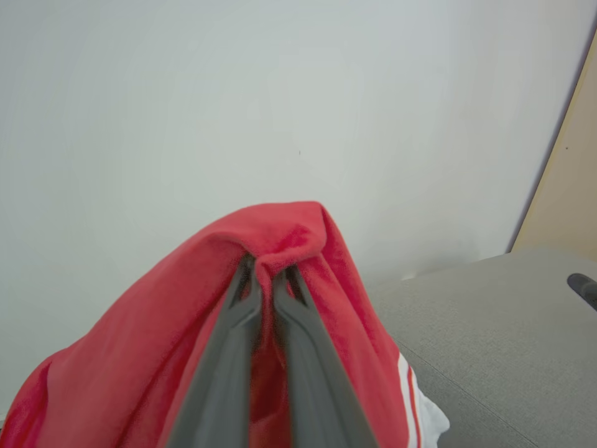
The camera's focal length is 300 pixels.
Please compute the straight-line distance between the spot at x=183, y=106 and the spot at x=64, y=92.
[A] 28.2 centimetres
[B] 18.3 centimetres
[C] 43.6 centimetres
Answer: B
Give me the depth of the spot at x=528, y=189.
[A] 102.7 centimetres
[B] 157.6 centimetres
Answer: B
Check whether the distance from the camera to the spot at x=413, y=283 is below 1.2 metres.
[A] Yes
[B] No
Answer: A
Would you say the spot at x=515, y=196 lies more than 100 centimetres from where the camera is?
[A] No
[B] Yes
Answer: B
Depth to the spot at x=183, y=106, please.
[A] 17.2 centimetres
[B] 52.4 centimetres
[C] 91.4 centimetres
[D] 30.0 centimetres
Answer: B
